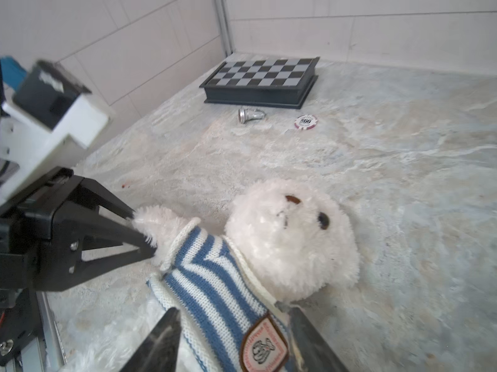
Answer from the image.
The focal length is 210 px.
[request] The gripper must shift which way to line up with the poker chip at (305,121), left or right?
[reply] Right for the poker chip at (305,121).
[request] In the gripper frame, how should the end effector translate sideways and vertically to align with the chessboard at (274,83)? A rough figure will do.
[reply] It's 10 cm right and 10 cm up.
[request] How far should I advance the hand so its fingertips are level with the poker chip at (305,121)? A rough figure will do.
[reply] 34 cm from the fingertips.
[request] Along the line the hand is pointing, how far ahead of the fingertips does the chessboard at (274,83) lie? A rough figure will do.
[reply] 42 cm more.
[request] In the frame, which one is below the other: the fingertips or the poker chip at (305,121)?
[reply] In the frame, the fingertips are below the poker chip at (305,121).
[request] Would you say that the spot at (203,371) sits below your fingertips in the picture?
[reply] Yes.
